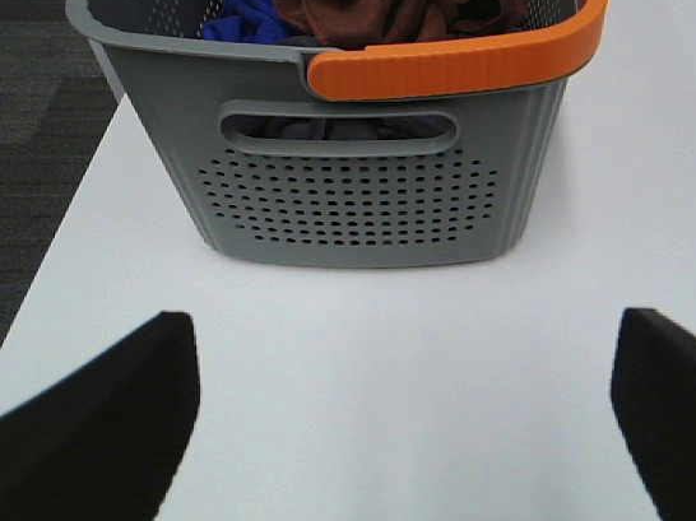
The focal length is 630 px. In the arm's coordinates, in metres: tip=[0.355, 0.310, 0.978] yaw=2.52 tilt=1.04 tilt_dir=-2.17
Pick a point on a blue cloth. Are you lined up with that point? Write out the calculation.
Blue cloth: at (249, 5)
Spot straight below the gripper: below the image
Error right in the image ≈ -0.122 m
Error up in the image ≈ 0.362 m
Image right, in the arm's axes = (cos(yaw), sin(yaw)) = (cos(2.52), sin(2.52)) = (-0.813, 0.582)
Image up, in the arm's axes = (-sin(yaw), cos(yaw)) = (-0.582, -0.813)
Move = error right · image right + error up · image up = -0.122 · (-0.813, 0.582) + 0.362 · (-0.582, -0.813) = (-0.111, -0.365) m
Target = tip + move = (0.355, 0.310) + (-0.111, -0.365) = (0.244, -0.055) m
Length of the move = √((-0.111)² + (-0.365)²) = 0.382 m
Lined up (within 0.02 m)? 0.382 ≥ 0.02, so no
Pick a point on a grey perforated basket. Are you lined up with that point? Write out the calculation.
Grey perforated basket: at (371, 185)
Spot straight below the gripper: below the image
Error right in the image ≈ -0.021 m
Error up in the image ≈ 0.173 m
Image right, in the arm's axes = (cos(yaw), sin(yaw)) = (cos(2.52), sin(2.52)) = (-0.813, 0.582)
Image up, in the arm's axes = (-sin(yaw), cos(yaw)) = (-0.582, -0.813)
Move = error right · image right + error up · image up = -0.021 · (-0.813, 0.582) + 0.173 · (-0.582, -0.813) = (-0.084, -0.153) m
Target = tip + move = (0.355, 0.310) + (-0.084, -0.153) = (0.271, 0.157) m
Length of the move = √((-0.084)² + (-0.153)²) = 0.175 m
Lined up (within 0.02 m)? 0.175 ≥ 0.02, so no
